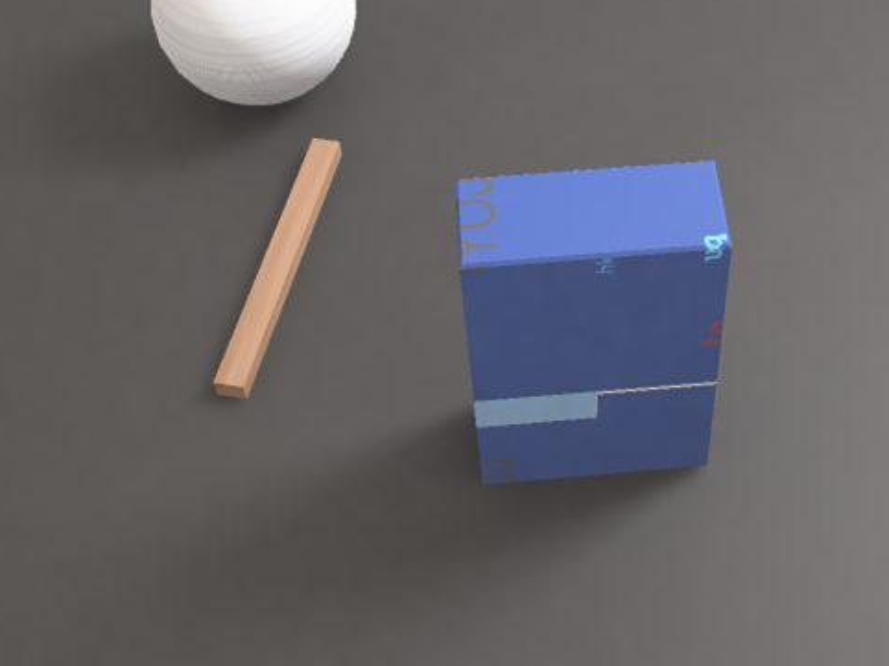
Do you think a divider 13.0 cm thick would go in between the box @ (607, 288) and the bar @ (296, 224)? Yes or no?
no

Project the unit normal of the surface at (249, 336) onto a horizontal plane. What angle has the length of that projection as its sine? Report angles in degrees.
1 degree

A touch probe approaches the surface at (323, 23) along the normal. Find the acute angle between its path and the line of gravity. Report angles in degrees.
76 degrees

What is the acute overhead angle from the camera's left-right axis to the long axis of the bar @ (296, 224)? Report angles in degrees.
76 degrees

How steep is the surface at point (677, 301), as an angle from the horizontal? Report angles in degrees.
90 degrees

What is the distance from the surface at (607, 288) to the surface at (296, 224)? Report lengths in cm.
14.1 cm

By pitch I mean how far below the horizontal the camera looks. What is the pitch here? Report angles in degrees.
54 degrees

